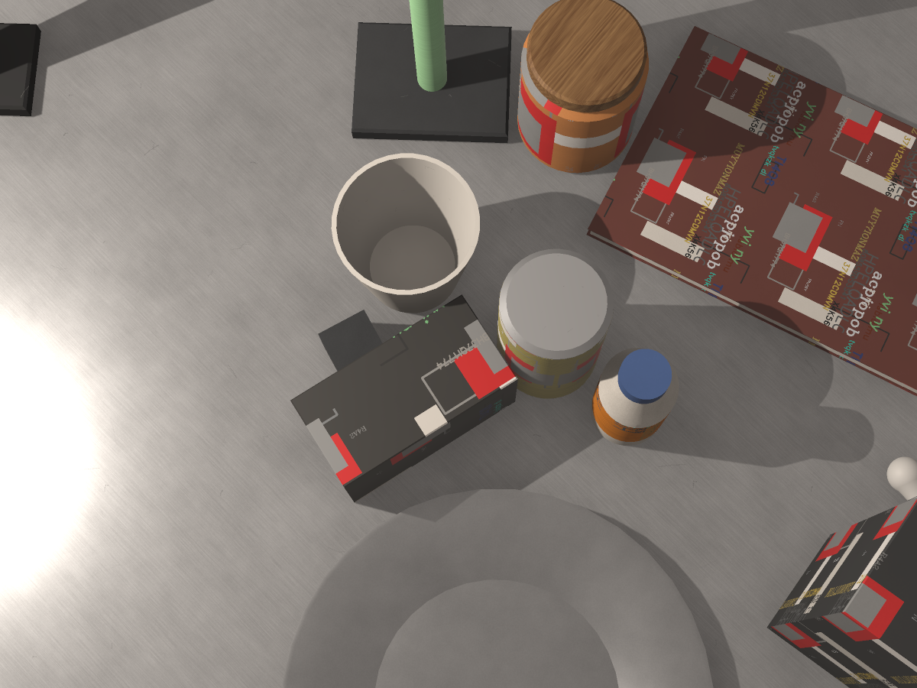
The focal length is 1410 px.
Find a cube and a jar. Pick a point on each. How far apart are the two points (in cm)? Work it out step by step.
Cube: pixel (350, 339), depth ≈ 89.9 cm
Jar: pixel (581, 83), depth ≈ 85.0 cm
Difference in the image plane ≈ 21.0 cm
Depth difference = 89.9 - 85.0 = 4.9 cm
Straight-line distance = sqrt(difference in the image plane^2 + depth difference^2) = sqrt(21.0^2 + 4.9^2) = 21.6 cm
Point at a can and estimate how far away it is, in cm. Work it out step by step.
Pixel: (553, 321)
Edges: (499, 306), (604, 340)
Span in the image = sqrt((604 - 499)^2 + (340 - 306)^2) = 110 px
True span ≈ 6.3 cm
Distance = focal length * true span / span in the image = 1410 * 6.3 / 110 = 80.8 cm
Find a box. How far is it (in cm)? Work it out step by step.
Pixel: (407, 398)
Edges: (322, 451), (494, 344)
Span in the image = sqrt((494 - 322)^2 + (451 - 344)^2) = 203 px
True span ≈ 12.2 cm
Distance = focal length * true span / span in the image = 1410 * 12.2 / 203 = 84.7 cm
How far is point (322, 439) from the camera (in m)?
0.845
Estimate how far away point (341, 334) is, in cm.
89.9
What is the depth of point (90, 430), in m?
0.921
